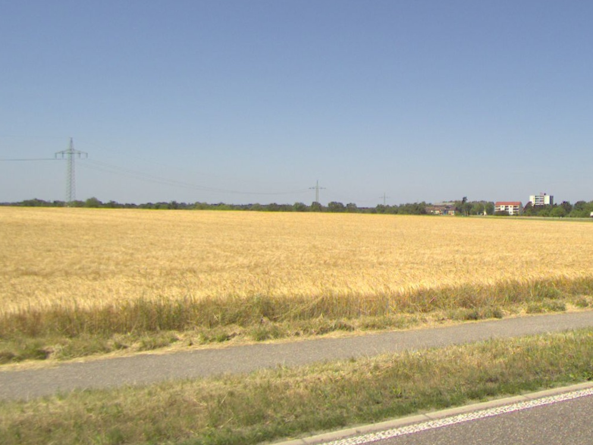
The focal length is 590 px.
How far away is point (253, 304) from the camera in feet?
36.9

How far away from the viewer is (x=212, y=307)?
1114 cm

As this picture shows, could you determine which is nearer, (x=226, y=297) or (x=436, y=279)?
(x=226, y=297)

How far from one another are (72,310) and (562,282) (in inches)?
441

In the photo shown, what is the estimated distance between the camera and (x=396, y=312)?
11.5 m

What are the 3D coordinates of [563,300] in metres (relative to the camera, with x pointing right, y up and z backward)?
(6.05, -1.72, -12.56)

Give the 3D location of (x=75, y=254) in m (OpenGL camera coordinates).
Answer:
(-7.48, -1.04, -21.90)

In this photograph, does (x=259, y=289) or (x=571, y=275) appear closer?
(x=259, y=289)

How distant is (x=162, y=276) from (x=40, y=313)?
124 inches

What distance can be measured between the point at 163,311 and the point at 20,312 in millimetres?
2143

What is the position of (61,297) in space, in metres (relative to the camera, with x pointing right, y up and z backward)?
(-3.79, -1.18, -10.53)

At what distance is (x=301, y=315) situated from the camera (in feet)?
37.1

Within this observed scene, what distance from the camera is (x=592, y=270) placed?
14.7m

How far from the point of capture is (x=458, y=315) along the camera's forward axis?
1145cm

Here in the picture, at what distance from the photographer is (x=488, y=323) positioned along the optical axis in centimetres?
1017

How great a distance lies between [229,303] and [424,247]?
1713 centimetres

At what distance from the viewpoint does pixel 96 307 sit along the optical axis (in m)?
10.7

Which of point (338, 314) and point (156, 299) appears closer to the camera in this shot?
point (156, 299)

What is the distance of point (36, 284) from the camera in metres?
12.0

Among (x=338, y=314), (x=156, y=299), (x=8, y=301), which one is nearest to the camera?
(x=8, y=301)

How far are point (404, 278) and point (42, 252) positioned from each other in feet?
49.4

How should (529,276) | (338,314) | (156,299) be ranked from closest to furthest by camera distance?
(156,299) → (338,314) → (529,276)

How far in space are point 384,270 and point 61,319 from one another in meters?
6.88
